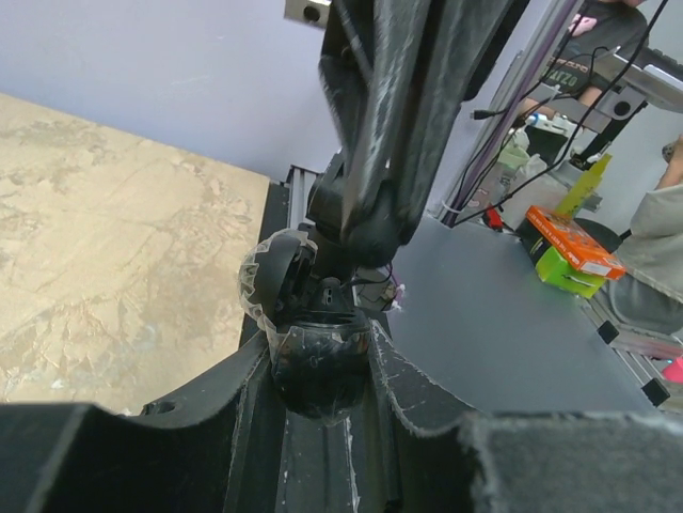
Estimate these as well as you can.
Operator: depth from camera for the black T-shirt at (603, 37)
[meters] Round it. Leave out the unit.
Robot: 0.64
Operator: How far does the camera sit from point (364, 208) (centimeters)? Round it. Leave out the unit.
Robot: 10
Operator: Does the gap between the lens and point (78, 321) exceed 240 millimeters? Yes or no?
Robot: Yes.
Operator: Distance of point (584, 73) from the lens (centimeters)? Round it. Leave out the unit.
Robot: 67
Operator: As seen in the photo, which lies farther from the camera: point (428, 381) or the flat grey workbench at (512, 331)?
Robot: flat grey workbench at (512, 331)
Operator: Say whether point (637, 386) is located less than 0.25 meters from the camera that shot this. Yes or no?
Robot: No.
